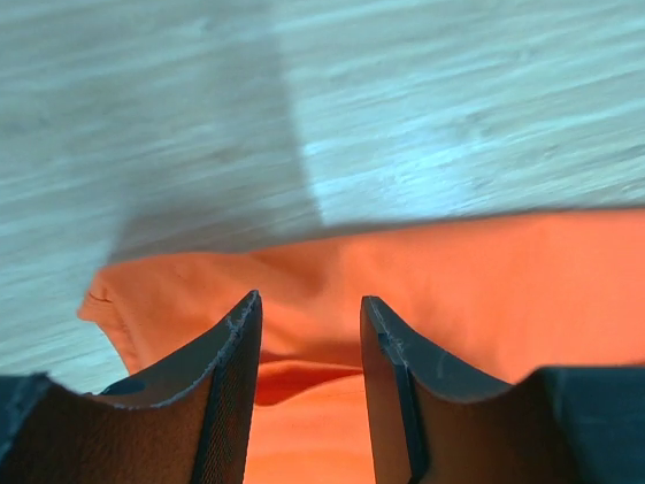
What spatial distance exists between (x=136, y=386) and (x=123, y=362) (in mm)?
131

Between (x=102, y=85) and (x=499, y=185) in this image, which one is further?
(x=499, y=185)

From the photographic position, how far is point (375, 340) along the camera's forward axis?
0.354 ft

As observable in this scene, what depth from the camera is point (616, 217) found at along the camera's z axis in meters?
0.223

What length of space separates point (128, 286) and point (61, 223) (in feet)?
0.112

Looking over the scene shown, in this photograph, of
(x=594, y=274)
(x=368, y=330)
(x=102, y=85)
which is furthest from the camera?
(x=594, y=274)

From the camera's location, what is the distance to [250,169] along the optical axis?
0.179 metres

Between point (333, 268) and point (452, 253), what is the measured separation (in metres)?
0.057

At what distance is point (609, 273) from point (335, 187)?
6.15 inches

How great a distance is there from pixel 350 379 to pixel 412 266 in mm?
60

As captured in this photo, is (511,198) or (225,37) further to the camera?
(511,198)

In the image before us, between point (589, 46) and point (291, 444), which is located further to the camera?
point (291, 444)

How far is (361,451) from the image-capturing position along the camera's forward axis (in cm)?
23.2

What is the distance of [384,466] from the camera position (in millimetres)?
97

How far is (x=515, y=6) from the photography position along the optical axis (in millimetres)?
182

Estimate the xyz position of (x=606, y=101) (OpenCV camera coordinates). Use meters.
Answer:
(0.129, -0.064, 0.203)

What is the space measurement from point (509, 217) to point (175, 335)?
0.158 m

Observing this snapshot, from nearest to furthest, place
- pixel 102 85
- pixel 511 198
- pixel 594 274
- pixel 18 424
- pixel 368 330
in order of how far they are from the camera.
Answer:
pixel 18 424, pixel 368 330, pixel 102 85, pixel 511 198, pixel 594 274

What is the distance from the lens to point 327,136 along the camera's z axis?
181 mm

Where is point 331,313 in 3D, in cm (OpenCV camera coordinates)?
(0.4, 3.2, 20.4)

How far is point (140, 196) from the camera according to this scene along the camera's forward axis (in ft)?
0.567

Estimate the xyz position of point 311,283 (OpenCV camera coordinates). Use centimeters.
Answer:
(-0.5, 1.8, 19.7)

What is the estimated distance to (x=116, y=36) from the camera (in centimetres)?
15.6
